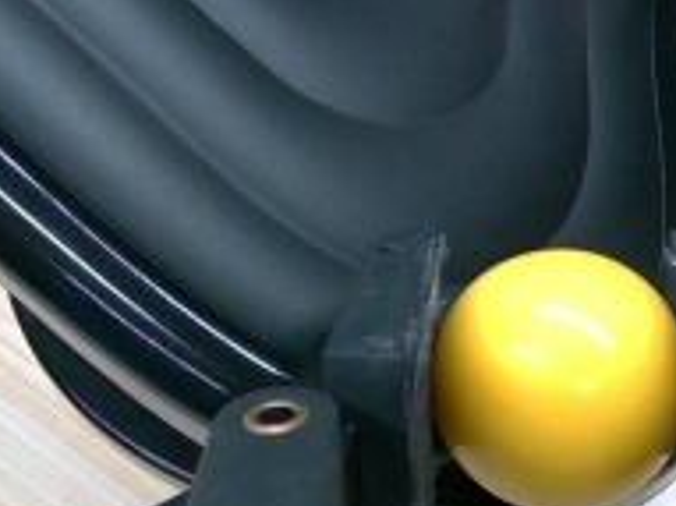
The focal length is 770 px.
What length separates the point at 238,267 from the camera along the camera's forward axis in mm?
100

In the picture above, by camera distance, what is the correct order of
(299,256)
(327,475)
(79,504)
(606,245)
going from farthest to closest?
(79,504)
(606,245)
(299,256)
(327,475)

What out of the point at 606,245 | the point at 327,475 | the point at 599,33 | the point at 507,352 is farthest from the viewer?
the point at 599,33

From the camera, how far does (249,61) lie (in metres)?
0.116

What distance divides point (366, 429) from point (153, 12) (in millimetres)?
71

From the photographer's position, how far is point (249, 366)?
9.5 centimetres

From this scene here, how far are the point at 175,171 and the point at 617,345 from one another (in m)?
0.058

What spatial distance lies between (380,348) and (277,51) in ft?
0.204

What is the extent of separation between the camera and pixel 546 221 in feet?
0.442

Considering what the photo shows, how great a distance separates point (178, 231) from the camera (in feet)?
0.328

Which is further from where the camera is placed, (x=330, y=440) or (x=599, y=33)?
(x=599, y=33)

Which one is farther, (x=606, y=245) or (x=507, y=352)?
(x=606, y=245)

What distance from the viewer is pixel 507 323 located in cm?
8.5

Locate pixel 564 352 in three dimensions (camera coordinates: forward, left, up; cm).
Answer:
(8.1, -2.5, -1.1)

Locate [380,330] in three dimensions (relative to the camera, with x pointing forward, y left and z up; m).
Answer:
(0.077, -0.004, -0.008)

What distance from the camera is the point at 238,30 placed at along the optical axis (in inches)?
4.72

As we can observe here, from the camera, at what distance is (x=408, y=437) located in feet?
0.240

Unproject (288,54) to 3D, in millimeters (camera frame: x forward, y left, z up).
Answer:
(121, 7, 30)

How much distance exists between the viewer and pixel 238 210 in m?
0.103

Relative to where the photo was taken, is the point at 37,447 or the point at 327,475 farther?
the point at 37,447

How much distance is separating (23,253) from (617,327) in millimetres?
68

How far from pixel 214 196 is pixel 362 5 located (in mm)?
50
